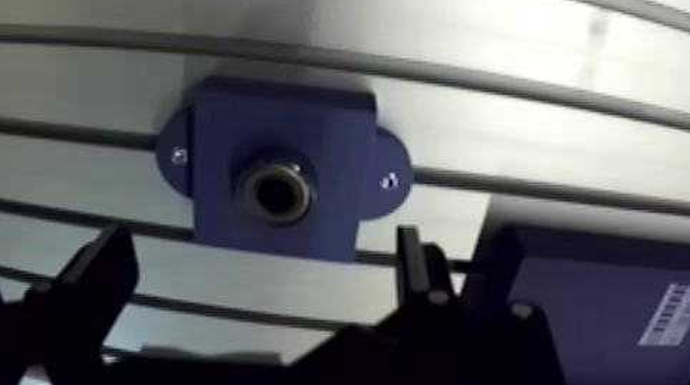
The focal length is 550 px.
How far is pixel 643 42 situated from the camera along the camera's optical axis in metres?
0.22

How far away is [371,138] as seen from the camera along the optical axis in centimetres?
22.4

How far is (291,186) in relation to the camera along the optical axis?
0.23m

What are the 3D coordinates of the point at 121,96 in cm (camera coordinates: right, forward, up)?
(-10.5, 24.2, 4.4)

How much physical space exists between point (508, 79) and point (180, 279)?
0.651ft

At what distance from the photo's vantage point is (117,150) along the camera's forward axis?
25.5cm

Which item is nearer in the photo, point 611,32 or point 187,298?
point 611,32

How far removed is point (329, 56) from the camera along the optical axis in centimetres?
23.7

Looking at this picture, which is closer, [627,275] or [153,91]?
[153,91]

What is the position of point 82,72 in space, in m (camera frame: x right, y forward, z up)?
(-0.125, 0.236, 0.056)

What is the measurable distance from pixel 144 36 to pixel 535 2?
17.5 cm

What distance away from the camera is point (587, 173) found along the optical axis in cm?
25.7

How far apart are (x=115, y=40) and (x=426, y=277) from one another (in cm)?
18.4

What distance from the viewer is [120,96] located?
24.1 cm

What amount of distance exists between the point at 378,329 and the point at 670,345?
0.29 meters

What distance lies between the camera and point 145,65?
23.4 centimetres

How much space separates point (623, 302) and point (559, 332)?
0.04m

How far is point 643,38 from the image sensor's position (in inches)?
8.78

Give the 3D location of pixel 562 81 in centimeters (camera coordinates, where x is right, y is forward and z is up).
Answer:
(9.9, 23.5, 5.1)

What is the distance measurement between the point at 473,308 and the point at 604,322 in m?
0.09

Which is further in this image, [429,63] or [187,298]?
[187,298]
